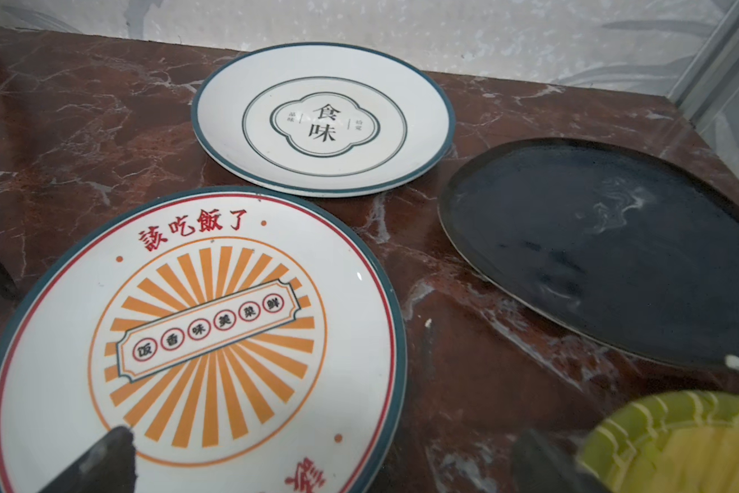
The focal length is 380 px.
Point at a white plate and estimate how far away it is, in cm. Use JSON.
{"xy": [323, 119], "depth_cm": 31.4}
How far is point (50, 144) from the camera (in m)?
0.286
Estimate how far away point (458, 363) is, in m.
0.187
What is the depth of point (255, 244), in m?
0.223
